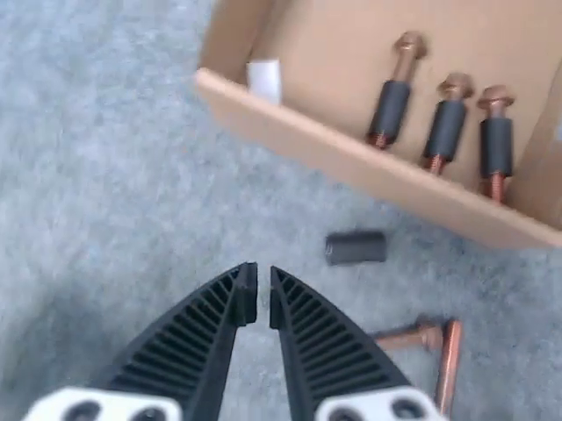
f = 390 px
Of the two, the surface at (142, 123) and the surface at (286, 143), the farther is the surface at (142, 123).
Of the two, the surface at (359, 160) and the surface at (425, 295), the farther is the surface at (425, 295).
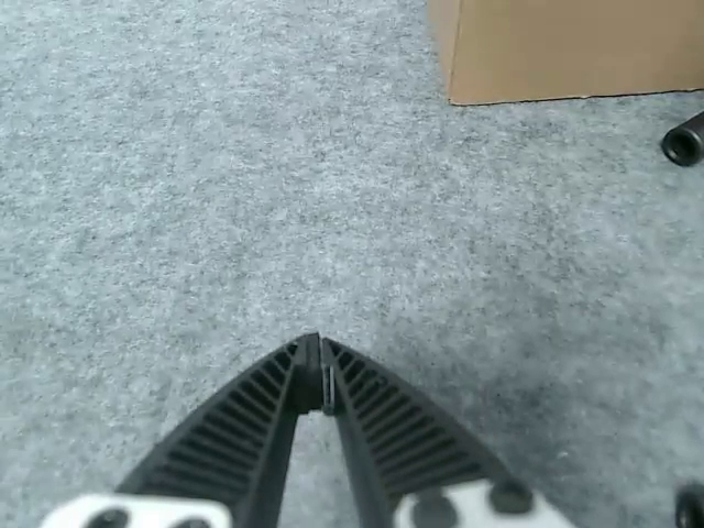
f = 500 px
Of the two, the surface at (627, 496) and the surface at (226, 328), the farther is the surface at (226, 328).
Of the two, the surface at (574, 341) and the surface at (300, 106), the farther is the surface at (300, 106).
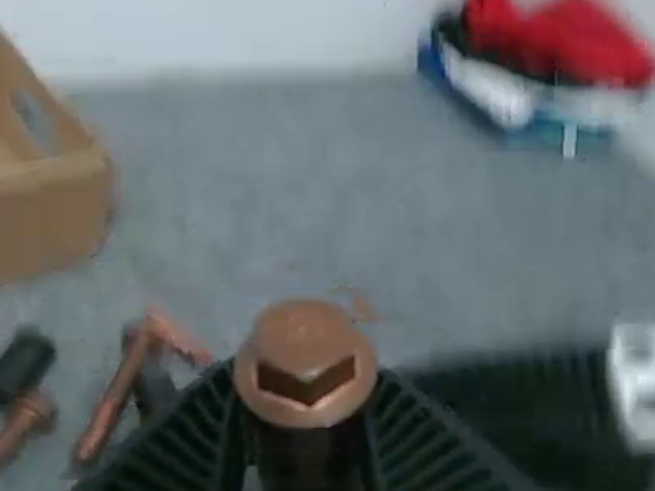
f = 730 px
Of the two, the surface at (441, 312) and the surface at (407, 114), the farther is the surface at (407, 114).
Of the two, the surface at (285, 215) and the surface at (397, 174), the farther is the surface at (397, 174).
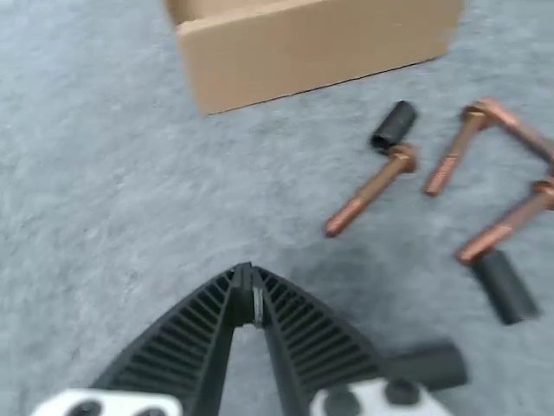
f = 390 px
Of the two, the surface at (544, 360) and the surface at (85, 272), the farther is the surface at (85, 272).
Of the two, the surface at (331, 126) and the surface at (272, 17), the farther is the surface at (331, 126).
